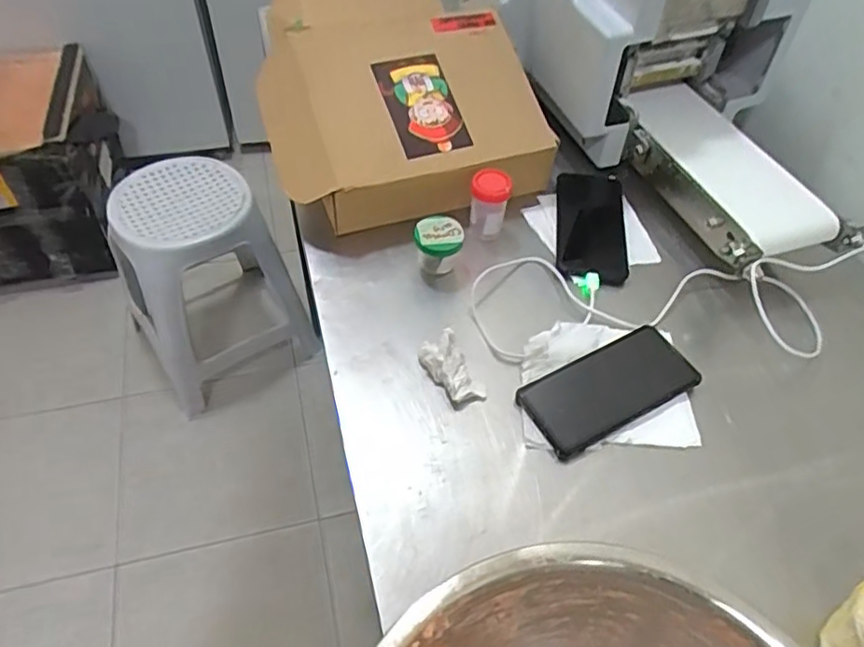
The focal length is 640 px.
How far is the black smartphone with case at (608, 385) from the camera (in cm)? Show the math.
Edges: (536, 428), (680, 353)
True span ≈ 15.2 cm
Apparent span = √((680 − 536)² + (428 − 353)²) = 162 px
Depth = focal length × true span / apparent span = 640 × 15.2 / 162 = 60.0 cm
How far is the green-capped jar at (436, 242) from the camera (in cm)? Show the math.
Edges: (439, 215), (439, 275)
True span ≈ 6.3 cm
Apparent span = 275 − 215 = 60 px
Depth = focal length × true span / apparent span = 640 × 6.3 / 60 = 67.2 cm
